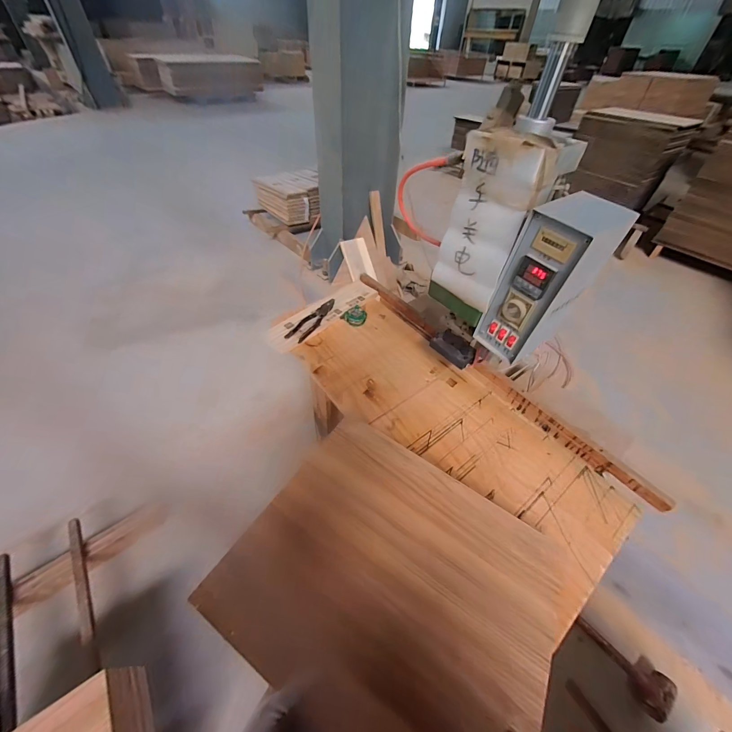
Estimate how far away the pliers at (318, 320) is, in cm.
86.5
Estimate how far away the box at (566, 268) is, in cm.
49.2
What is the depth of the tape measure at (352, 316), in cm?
88.7
